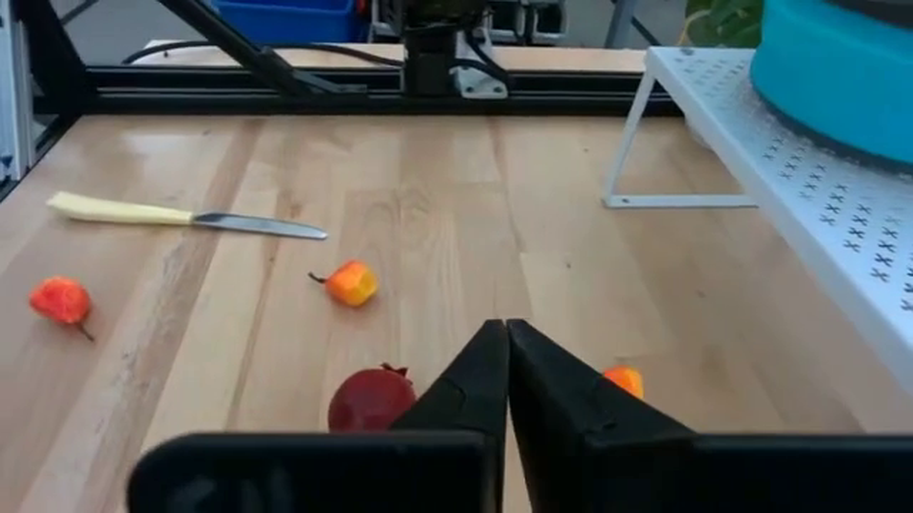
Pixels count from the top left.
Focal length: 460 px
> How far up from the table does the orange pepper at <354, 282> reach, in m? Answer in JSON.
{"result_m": 0.024}
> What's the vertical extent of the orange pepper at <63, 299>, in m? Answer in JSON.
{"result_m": 0.025}
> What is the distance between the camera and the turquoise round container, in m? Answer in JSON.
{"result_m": 0.209}
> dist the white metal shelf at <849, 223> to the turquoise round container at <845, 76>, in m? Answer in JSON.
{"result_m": 0.069}
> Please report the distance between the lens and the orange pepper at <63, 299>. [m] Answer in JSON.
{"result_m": 0.290}
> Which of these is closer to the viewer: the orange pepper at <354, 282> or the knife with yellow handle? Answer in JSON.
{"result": "orange pepper"}
